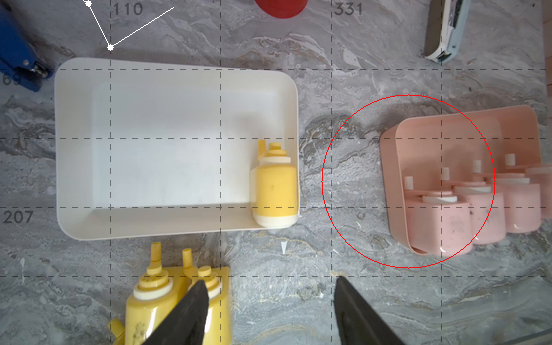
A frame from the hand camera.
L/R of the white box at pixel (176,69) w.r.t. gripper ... left
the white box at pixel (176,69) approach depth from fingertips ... 19.4cm
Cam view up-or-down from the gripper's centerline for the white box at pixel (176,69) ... up
